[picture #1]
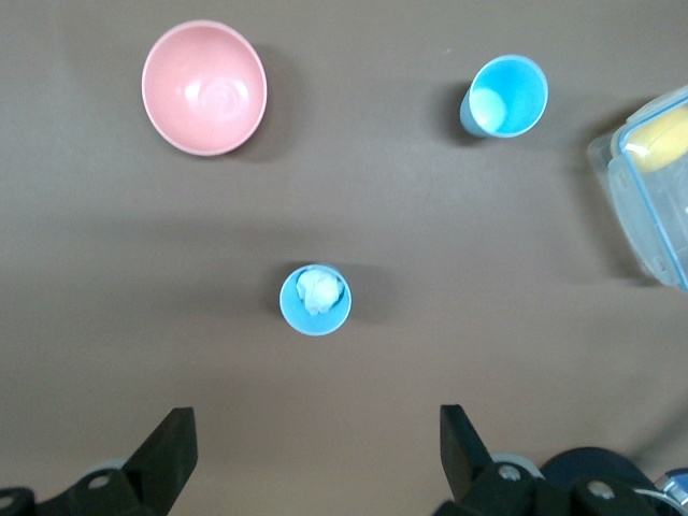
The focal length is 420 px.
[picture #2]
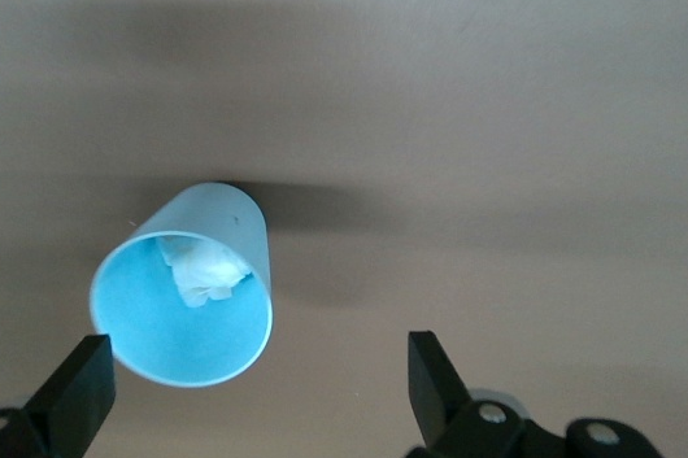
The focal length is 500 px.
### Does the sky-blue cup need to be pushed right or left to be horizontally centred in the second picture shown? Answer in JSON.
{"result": "right"}

